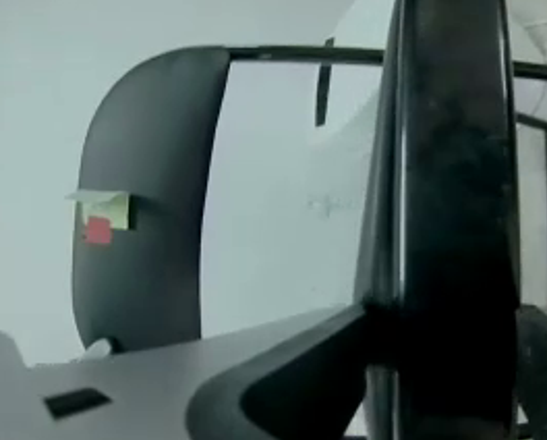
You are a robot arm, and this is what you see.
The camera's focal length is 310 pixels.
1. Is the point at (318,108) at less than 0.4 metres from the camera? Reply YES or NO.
NO
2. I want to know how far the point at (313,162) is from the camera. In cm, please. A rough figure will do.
Approximately 116 centimetres.
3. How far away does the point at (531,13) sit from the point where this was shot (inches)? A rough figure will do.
Around 22 inches.
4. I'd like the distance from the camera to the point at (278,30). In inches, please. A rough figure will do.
I'd estimate 47 inches.
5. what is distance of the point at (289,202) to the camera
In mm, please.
Around 1142 millimetres.
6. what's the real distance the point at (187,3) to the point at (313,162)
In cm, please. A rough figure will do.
They're about 82 centimetres apart.
